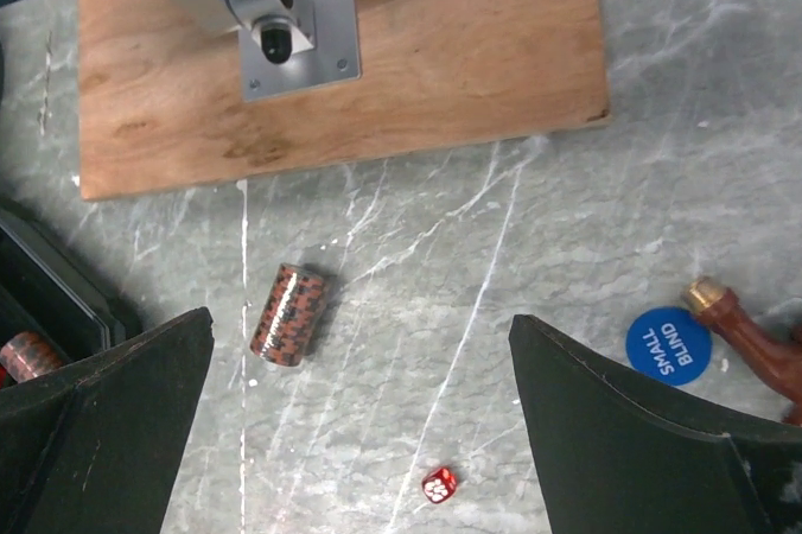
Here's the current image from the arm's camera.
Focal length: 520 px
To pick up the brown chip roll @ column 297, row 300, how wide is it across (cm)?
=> 3.8 cm
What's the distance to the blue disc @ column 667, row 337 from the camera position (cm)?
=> 32.4 cm
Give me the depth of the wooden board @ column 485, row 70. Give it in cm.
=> 36.1 cm
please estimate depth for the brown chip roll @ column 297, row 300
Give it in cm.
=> 36.3 cm
